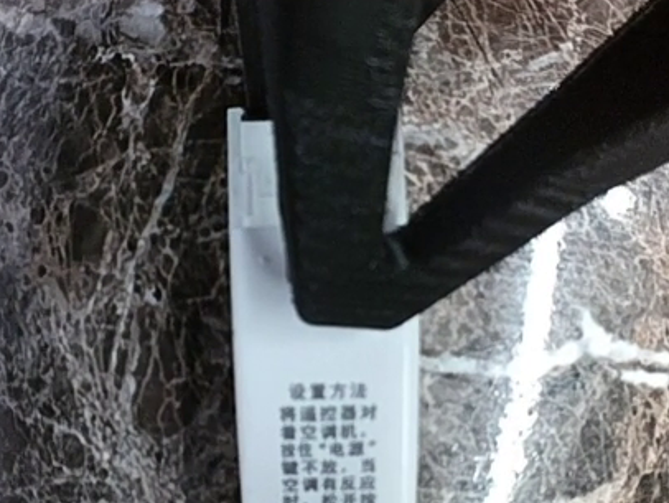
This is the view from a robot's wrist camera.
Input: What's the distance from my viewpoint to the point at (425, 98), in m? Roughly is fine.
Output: Roughly 0.12 m from the viewpoint.
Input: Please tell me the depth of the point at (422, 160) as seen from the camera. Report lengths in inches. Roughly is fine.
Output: It's roughly 5 in from the lens.
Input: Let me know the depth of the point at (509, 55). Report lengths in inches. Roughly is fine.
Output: 5 in or so.
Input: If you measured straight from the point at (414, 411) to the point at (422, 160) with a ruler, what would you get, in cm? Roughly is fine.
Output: I get 5 cm.
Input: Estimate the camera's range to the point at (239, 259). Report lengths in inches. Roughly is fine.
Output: Somewhere near 3 in.
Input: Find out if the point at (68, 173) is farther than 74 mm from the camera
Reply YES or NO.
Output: YES
